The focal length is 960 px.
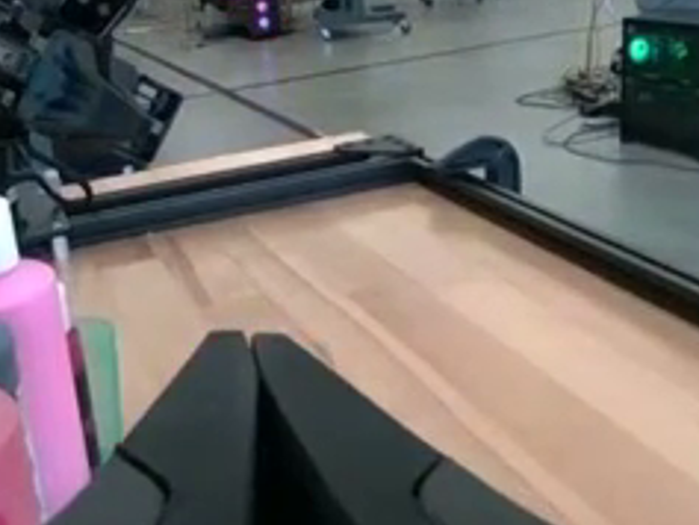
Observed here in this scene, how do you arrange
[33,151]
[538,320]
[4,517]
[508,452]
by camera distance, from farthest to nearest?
[33,151]
[538,320]
[508,452]
[4,517]

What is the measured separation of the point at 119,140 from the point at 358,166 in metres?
0.284

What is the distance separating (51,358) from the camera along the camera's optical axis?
30.5 cm

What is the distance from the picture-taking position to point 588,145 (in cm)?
385.6

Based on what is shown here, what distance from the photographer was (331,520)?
0.074 metres

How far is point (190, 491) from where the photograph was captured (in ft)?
0.226

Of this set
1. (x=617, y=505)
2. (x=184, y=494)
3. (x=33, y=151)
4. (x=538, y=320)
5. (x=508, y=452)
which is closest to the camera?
(x=184, y=494)

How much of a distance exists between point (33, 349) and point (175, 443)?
237 mm

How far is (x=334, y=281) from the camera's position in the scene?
25.78 inches

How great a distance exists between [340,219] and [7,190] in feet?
0.869

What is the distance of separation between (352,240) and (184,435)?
25.52 inches

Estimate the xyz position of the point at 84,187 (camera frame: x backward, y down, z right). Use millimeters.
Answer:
(-779, -63, -223)

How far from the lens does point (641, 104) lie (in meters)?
3.846

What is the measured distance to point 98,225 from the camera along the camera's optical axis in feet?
2.477

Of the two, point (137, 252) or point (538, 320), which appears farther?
point (137, 252)

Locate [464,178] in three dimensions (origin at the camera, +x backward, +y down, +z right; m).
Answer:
(-0.794, -0.068, 0.087)

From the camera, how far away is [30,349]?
0.295m

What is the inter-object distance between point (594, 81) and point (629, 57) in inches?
21.52

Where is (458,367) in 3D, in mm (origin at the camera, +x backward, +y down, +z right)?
(-534, 55, 55)

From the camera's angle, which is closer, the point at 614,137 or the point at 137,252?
the point at 137,252

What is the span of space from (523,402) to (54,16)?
0.363 meters

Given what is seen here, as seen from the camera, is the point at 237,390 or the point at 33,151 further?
the point at 33,151

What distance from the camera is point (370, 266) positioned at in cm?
67.4
